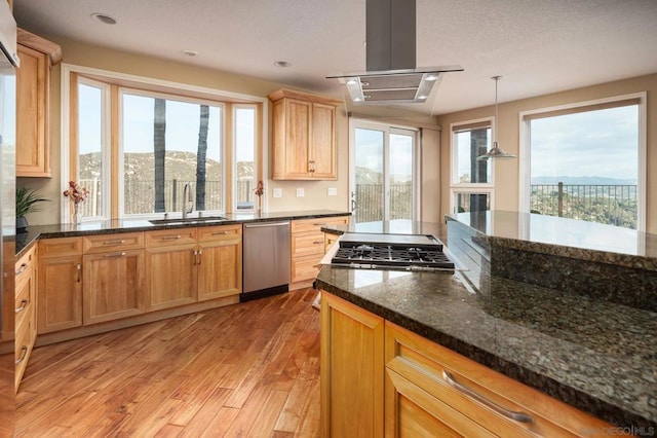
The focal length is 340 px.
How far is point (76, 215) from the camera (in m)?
3.090
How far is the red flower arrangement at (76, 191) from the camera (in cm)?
304.7
